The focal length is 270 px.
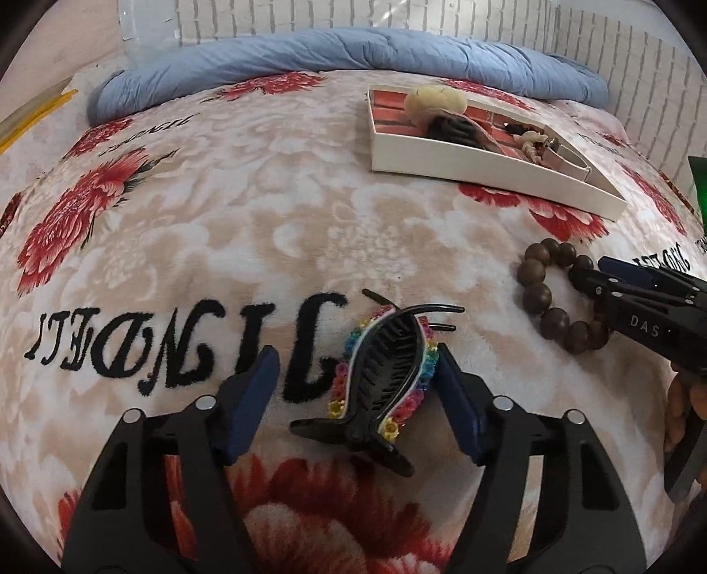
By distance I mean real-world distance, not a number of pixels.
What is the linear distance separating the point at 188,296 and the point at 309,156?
16.5 centimetres

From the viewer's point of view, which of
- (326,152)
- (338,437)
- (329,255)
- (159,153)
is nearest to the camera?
(338,437)

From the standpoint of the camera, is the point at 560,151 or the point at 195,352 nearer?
the point at 195,352

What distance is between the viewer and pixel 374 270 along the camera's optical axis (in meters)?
0.155

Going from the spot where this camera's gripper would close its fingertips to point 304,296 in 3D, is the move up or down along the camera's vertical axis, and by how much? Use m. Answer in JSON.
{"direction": "up", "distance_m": 0.027}

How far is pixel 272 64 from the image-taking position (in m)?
0.552

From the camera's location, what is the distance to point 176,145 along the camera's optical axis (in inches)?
10.97

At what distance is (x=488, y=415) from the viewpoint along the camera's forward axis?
0.068 m

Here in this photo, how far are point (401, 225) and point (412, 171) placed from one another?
68mm

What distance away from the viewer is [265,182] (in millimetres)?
206

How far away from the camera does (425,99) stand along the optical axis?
7.81 inches

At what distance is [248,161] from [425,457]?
0.874ft

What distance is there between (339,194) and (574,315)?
19.1 centimetres

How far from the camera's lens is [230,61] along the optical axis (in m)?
0.513

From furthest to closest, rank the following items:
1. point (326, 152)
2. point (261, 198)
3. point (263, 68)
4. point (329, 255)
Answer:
point (263, 68) > point (326, 152) > point (261, 198) > point (329, 255)

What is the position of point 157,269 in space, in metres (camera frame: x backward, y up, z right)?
(-0.149, 0.008, -0.132)

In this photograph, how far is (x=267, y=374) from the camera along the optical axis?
96mm

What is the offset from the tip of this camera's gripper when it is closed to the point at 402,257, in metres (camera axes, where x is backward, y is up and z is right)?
(-0.032, 0.049, 0.030)

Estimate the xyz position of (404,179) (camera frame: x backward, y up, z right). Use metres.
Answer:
(-0.217, 0.086, 0.043)

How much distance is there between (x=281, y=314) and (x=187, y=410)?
7.5 centimetres

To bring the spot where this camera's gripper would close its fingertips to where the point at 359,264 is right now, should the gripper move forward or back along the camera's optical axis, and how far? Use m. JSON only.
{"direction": "forward", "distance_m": 0.027}

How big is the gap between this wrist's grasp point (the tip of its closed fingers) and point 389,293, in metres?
0.037

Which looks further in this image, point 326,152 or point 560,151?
point 560,151

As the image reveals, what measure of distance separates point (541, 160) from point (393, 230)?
274mm

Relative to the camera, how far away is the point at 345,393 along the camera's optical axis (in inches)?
3.62

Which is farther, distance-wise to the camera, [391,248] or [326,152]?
[326,152]

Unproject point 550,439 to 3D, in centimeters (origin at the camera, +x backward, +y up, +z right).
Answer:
(-5.4, -4.6, 5.8)
